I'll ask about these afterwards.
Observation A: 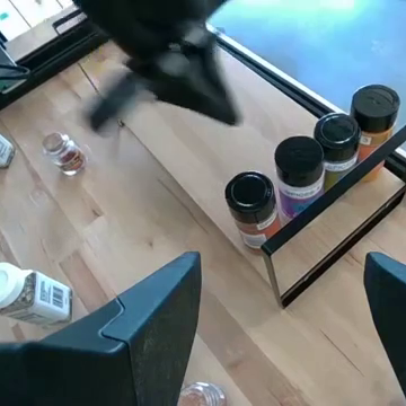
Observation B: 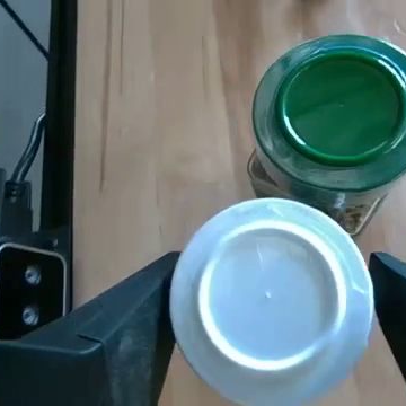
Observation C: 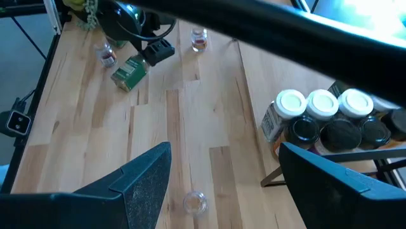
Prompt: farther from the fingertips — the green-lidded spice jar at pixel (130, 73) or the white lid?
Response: green-lidded spice jar

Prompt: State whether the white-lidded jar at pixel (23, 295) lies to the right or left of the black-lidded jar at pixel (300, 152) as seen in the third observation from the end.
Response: left

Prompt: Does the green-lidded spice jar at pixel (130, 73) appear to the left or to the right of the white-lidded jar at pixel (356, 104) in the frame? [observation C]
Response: left

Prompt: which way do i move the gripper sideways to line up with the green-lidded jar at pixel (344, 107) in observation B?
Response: right

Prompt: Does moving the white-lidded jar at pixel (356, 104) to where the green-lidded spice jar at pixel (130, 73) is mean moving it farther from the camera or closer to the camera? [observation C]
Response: farther

